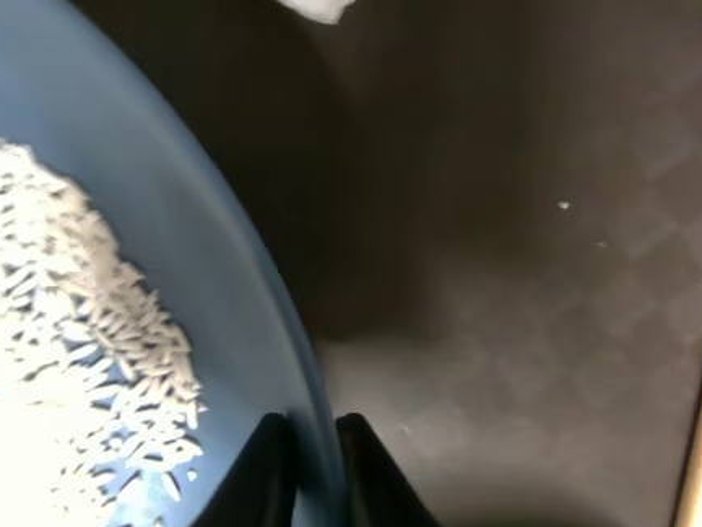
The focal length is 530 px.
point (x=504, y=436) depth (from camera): 4.8 in
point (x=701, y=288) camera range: 4.8 in
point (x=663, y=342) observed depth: 4.8 in
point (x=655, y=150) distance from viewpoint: 4.5 in
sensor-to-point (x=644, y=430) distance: 5.0 in
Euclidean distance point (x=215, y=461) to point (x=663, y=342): 4.0 in
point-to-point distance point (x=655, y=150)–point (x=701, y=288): 1.3 in
